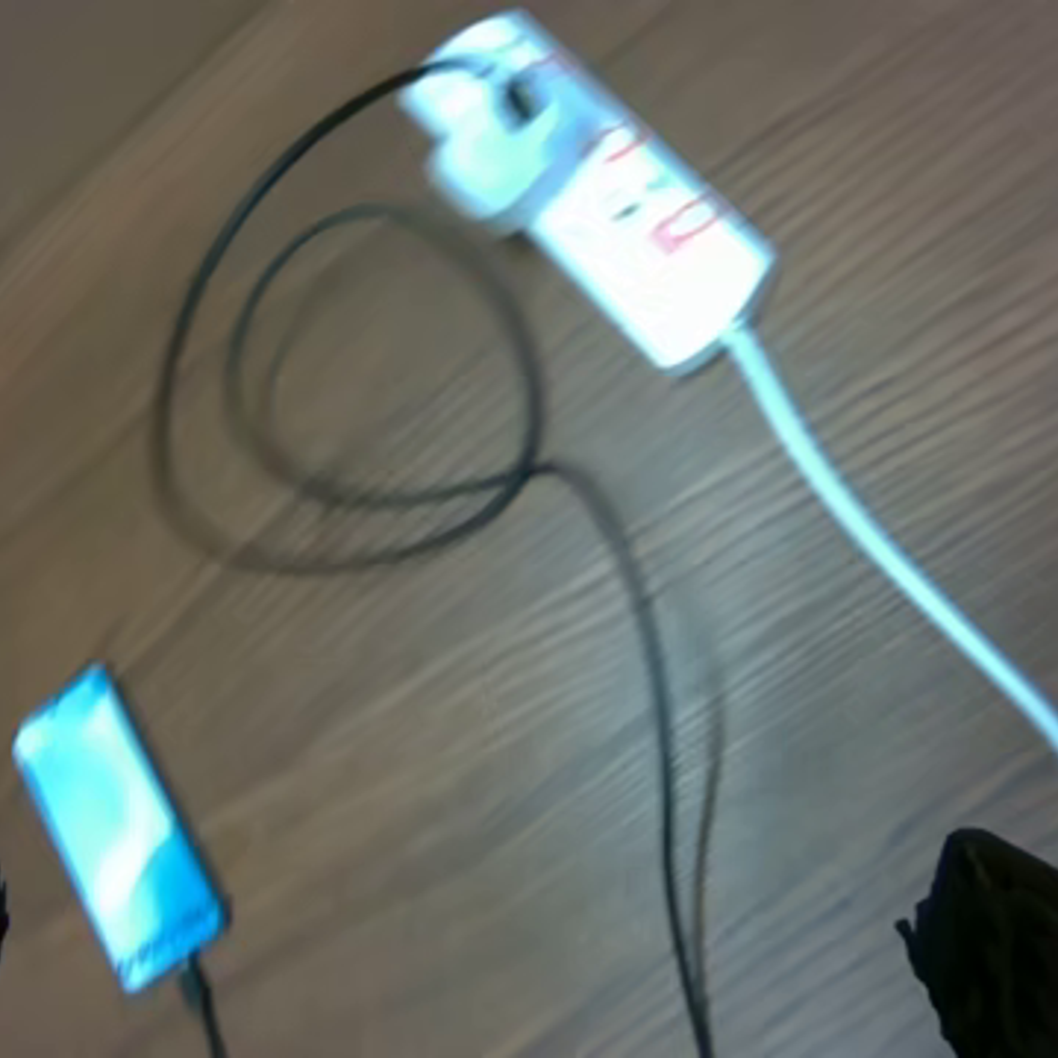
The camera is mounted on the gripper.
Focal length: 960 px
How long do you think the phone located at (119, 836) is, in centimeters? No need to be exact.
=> 16
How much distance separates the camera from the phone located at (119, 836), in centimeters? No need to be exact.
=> 51
